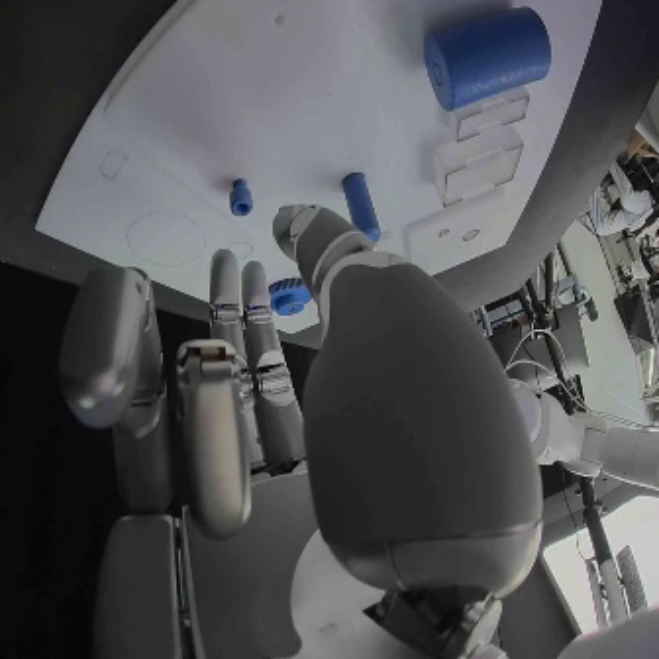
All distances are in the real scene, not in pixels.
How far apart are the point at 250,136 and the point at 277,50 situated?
39mm

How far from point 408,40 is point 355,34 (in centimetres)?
3.4

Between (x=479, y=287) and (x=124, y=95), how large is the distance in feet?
2.12

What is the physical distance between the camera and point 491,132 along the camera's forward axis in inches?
5.56

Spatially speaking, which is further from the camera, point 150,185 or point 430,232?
point 430,232

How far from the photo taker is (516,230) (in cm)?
33.7

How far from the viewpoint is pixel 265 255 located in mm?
226

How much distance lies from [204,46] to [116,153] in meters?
0.08

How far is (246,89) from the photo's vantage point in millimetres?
91

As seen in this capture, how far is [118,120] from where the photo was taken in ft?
0.25

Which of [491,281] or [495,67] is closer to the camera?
[495,67]

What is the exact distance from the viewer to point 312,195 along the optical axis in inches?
6.48

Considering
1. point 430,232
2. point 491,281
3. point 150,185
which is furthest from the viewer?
point 491,281

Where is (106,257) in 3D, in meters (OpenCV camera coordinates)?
(-0.178, -0.045, 0.161)

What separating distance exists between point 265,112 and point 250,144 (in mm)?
17

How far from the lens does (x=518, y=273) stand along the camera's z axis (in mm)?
545

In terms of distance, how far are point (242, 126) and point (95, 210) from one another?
0.379 ft

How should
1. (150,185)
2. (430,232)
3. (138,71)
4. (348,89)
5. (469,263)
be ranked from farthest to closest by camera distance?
(469,263) > (430,232) > (150,185) > (348,89) > (138,71)

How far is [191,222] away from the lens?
0.546ft

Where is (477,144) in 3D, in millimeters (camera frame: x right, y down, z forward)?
(103, -101, 147)

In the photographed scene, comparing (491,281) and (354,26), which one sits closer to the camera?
(354,26)

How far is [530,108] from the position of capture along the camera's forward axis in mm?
137

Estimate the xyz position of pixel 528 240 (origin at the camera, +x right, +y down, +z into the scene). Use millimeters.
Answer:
(354, -123, 379)
